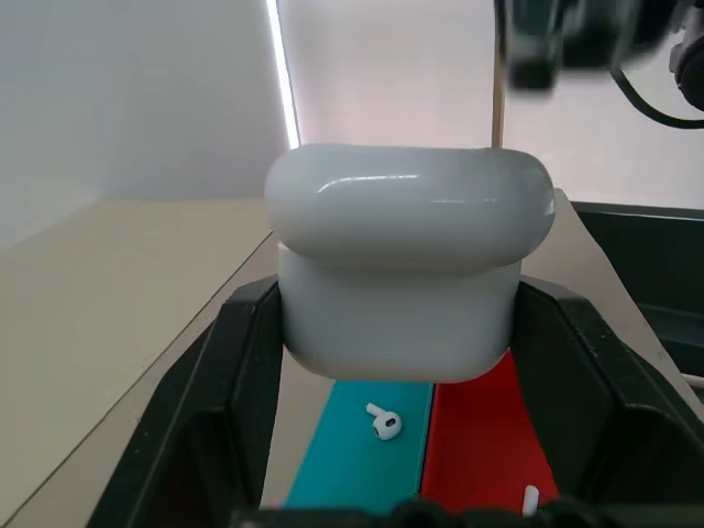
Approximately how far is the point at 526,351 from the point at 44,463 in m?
0.312

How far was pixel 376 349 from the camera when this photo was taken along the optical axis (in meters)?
0.090

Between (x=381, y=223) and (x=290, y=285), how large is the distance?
2.6 cm

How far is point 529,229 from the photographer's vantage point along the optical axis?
7.3cm

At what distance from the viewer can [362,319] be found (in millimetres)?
88

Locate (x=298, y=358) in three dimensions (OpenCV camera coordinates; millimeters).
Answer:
(-12, 20, 94)

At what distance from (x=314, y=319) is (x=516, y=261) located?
0.134ft

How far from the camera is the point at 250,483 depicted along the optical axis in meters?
0.067

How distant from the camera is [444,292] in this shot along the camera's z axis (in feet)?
0.277

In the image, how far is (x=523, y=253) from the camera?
77mm

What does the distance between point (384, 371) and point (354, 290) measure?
0.020 metres

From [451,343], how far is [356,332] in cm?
1.9

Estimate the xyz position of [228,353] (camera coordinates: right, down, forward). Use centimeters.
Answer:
(-1.9, 1.4, 6.7)

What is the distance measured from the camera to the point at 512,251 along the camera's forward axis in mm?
75

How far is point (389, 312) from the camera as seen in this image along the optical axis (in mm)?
86

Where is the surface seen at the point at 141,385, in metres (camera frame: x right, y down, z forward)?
(-0.161, 0.091, 0.328)

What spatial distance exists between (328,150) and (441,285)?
3.3cm

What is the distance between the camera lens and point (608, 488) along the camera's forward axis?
65mm

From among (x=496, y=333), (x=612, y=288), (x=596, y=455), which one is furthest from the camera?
(x=612, y=288)

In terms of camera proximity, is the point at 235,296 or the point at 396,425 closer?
the point at 235,296

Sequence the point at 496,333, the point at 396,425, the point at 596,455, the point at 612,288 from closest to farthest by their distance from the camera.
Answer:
the point at 596,455 < the point at 496,333 < the point at 396,425 < the point at 612,288

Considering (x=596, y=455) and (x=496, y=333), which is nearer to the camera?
(x=596, y=455)
